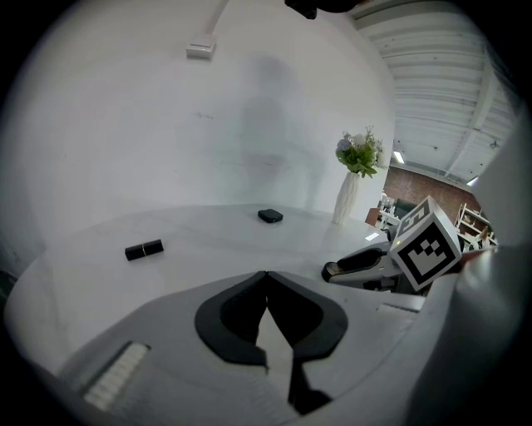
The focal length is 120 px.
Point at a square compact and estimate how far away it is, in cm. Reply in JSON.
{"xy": [270, 217], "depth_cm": 39.3}
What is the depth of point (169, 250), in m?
0.212
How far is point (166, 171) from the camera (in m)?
0.345
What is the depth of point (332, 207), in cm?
81.1
